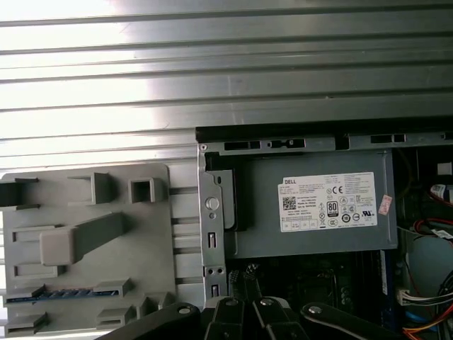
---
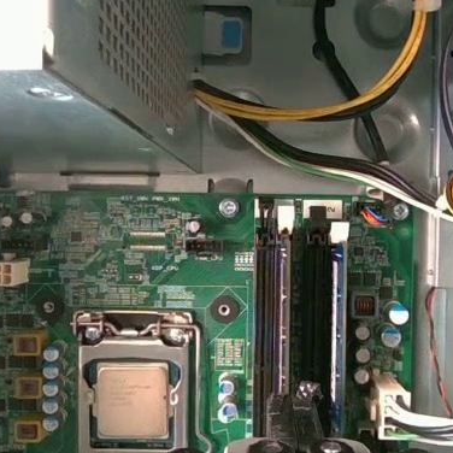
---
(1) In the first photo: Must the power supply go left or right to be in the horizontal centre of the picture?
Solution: left
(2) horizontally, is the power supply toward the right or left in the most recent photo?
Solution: left
